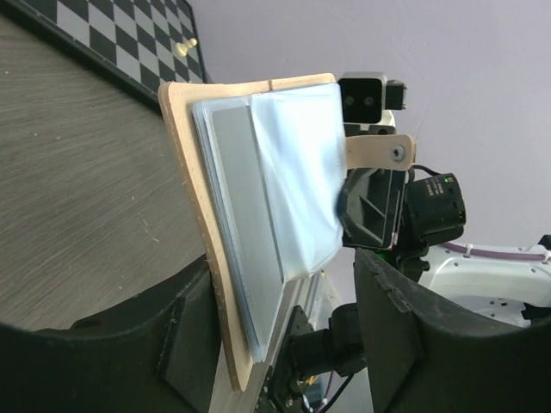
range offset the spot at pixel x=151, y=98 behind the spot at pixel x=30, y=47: 113 millimeters
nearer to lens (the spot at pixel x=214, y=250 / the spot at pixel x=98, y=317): The spot at pixel x=98, y=317
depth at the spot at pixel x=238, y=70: 731 millimeters
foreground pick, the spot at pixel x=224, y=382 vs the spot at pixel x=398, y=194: The spot at pixel x=398, y=194
